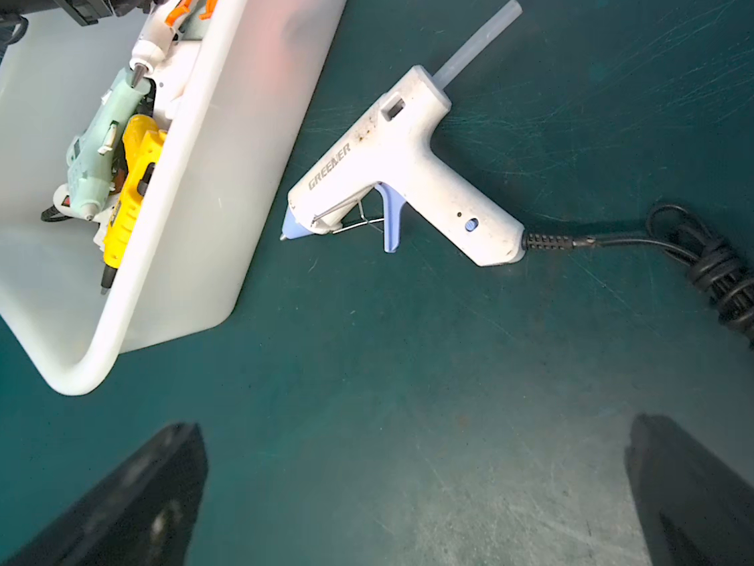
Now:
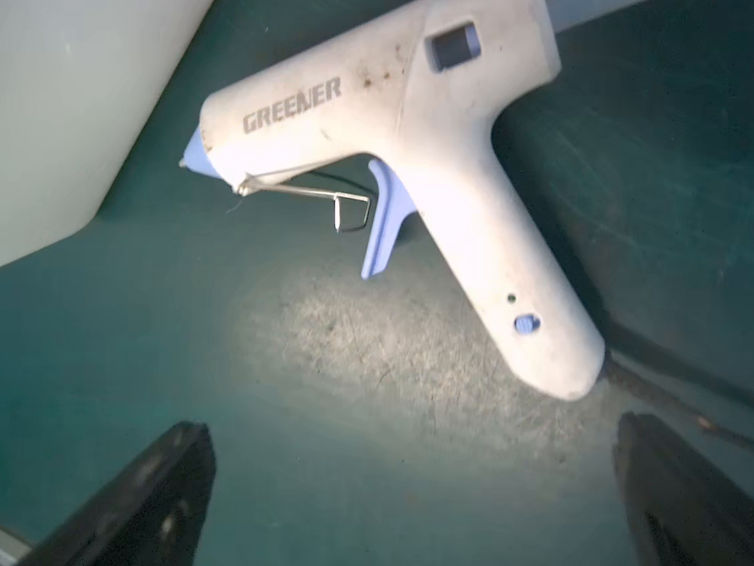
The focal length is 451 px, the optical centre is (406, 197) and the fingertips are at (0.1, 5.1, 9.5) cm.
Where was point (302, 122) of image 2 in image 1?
[336, 170]
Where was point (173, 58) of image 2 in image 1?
[272, 190]
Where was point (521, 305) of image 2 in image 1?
[465, 215]
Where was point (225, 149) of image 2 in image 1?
[302, 203]
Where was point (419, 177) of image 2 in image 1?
[397, 174]
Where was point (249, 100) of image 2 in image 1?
[309, 175]
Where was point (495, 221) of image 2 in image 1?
[437, 178]
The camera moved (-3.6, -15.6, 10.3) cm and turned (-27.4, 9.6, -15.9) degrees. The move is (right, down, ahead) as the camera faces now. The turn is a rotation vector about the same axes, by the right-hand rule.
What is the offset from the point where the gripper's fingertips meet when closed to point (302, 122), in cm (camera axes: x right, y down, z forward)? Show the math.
In image 1: (336, 170)
Lens distortion: small
Without the rotation = (336, 170) rotated by (27.4, -9.6, 15.9) degrees = (283, -113)
Parallax in y = -113 - 122 = -235 px
Pixels from centre = -113 - 197 = -310 px
Depth = (focal length * move down - pixels from centre * move ahead) / parallax = (451 * (-15.6) - (-310) * 10.3) / (-235) = (-7035.6 - (-3193)) / (-235) = -3842.6 / (-235) = 16.4 cm
Right of the camera ~ -3.8 cm
Down from the camera ~ -2.5 cm
From the fingertips = (right, down, depth) - fingertips = (-3.8, -2.5, 16.4) - (0.1, 5.1, 9.5) = (-3.9, -7.6, 6.9) cm
Is that point where the fingertips would close? no
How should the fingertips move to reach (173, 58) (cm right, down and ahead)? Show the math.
In image 1: (272, 190)
Lens distortion: small
Without the rotation = (272, 190) rotated by (27.4, -9.6, 15.9) degrees = (197, -115)
Parallax in y = -115 - 58 = -173 px
Pixels from centre = -115 - 197 = -312 px
Depth = (focal length * move down - pixels from centre * move ahead) / parallax = (451 * (-15.6) - (-312) * 10.3) / (-173) = (-7035.6 - (-3213.6)) / (-173) = -3822 / (-173) = 22.1 cm
Right of the camera ~ -11.5 cm
Down from the camera ~ -6.3 cm
From the fingertips = (right, down, depth) - fingertips = (-11.5, -6.3, 22.1) - (0.1, 5.1, 9.5) = (-11.6, -11.4, 12.6) cm
Is that point where the fingertips would close? no
